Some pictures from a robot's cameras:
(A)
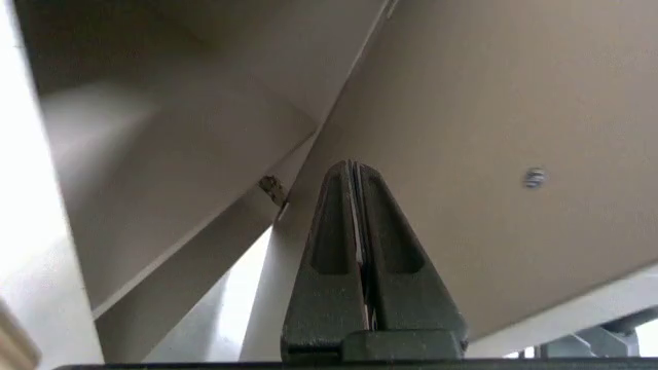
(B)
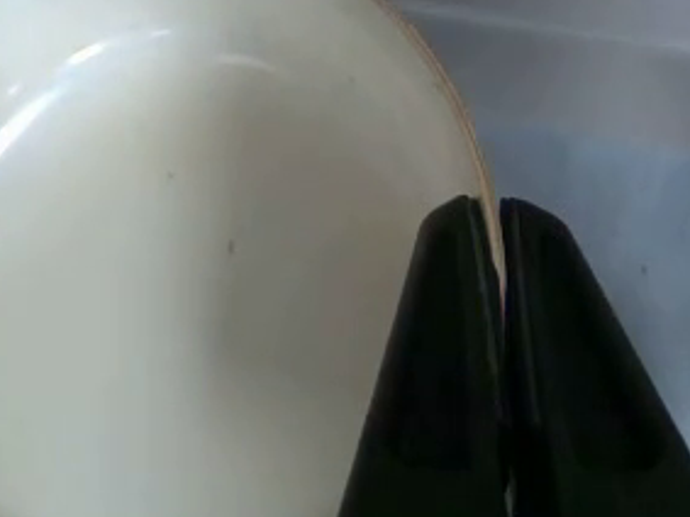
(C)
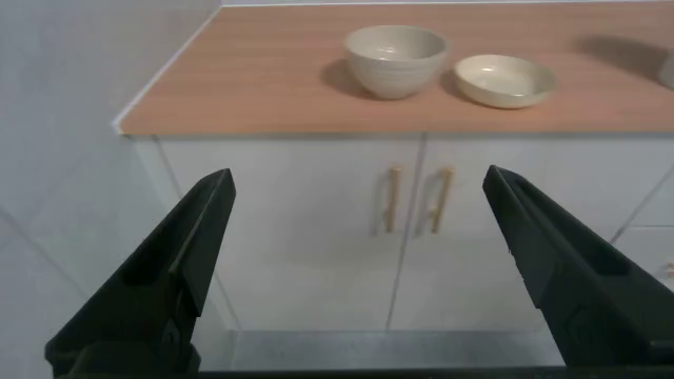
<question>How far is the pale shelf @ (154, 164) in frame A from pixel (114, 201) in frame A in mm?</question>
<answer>59 mm</answer>
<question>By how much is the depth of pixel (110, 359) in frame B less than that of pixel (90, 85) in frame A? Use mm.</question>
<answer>204 mm</answer>
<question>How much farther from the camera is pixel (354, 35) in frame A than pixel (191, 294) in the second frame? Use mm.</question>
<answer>231 mm</answer>
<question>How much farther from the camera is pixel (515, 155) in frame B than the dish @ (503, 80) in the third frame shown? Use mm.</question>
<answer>332 mm</answer>
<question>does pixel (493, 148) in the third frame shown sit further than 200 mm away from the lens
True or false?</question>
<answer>true</answer>
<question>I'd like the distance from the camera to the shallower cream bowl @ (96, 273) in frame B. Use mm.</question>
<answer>180 mm</answer>
